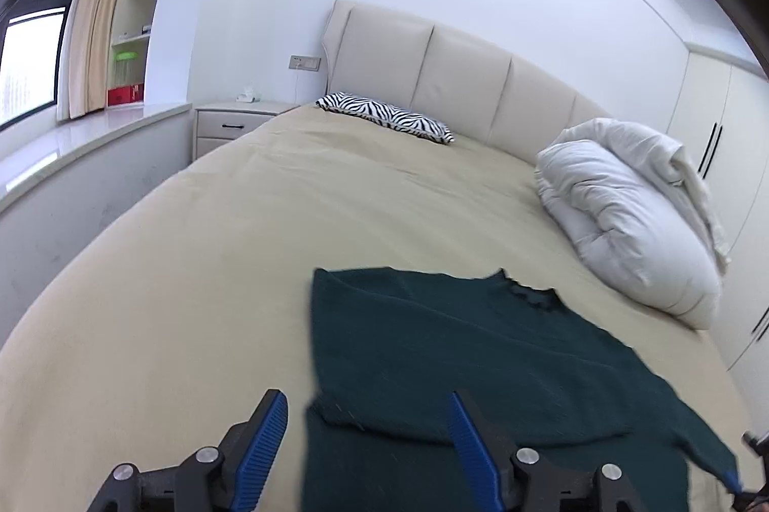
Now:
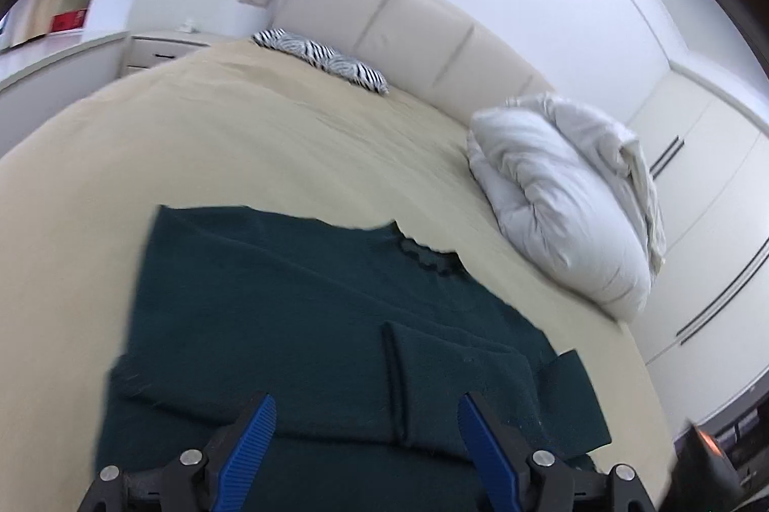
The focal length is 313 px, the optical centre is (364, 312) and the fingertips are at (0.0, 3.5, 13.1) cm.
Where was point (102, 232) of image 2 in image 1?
[266, 294]
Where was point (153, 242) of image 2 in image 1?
[320, 300]
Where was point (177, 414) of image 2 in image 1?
[379, 435]
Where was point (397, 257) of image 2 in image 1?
[510, 299]
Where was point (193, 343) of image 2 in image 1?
[379, 380]
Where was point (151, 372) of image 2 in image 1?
[352, 404]
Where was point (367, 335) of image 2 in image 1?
[503, 365]
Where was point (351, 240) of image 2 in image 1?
[473, 288]
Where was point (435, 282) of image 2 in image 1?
[543, 317]
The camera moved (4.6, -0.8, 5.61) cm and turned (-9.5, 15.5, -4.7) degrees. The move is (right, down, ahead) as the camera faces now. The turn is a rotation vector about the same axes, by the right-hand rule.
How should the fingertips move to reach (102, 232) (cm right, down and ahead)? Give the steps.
In image 1: (266, 294)
Lens distortion: too large to triangulate
Depth by eye ~ 16.3 cm
Right of the camera ~ -19.3 cm
Down from the camera ~ -5.8 cm
From the fingertips = (right, down, depth) - fingertips = (-19.3, -5.8, 16.3) - (0.0, 3.5, 13.1) = (-19.3, -9.3, 3.2) cm
Would the fingertips close on that exact spot? no
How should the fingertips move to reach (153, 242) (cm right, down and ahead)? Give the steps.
In image 1: (320, 300)
Lens distortion: too large to triangulate
Depth by eye ~ 17.7 cm
Right of the camera ~ -14.6 cm
Down from the camera ~ -4.9 cm
From the fingertips = (right, down, depth) - fingertips = (-14.6, -4.9, 17.7) - (0.0, 3.5, 13.1) = (-14.6, -8.4, 4.6) cm
Would the fingertips close on that exact spot? no
